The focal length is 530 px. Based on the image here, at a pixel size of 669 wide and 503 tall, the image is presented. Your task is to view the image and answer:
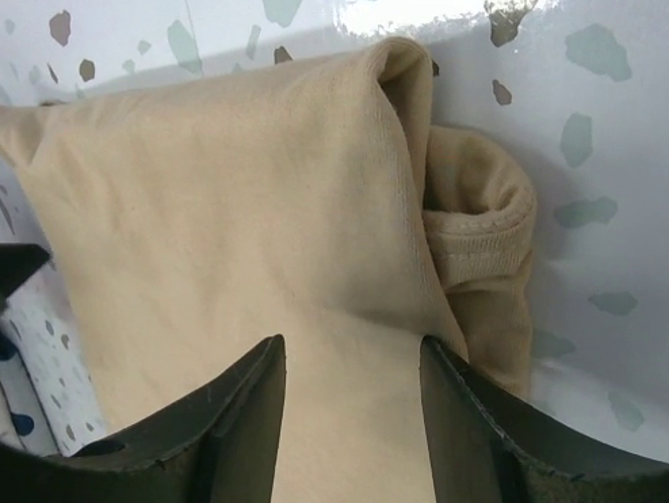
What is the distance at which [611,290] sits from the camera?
0.124 m

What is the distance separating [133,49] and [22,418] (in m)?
0.441

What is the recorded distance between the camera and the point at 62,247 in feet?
0.873

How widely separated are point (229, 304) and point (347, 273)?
0.067 metres

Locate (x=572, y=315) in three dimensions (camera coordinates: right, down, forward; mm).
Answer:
(61, 16, 132)

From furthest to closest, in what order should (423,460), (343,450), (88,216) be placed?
(88,216) → (343,450) → (423,460)

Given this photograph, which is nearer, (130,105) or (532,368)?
(532,368)

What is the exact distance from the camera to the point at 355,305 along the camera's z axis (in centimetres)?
15.3

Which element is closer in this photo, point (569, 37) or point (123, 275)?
point (569, 37)

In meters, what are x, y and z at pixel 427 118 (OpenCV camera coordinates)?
(0.022, -0.031, 0.125)

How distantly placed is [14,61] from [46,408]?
36.3cm

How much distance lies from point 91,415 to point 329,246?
36.9cm

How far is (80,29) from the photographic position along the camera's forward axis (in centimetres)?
22.3

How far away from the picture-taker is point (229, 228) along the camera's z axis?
176 millimetres

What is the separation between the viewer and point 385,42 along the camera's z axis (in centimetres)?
11.5

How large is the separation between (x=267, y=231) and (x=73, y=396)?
359 mm

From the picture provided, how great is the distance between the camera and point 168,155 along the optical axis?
0.172 m

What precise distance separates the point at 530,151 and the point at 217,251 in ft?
0.358

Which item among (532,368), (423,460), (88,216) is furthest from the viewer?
(88,216)

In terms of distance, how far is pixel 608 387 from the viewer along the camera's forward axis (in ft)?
0.436

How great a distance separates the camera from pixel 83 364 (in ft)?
1.280

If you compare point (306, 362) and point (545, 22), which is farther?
point (306, 362)

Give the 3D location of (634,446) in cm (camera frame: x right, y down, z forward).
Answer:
(8.0, 5.2, 13.4)
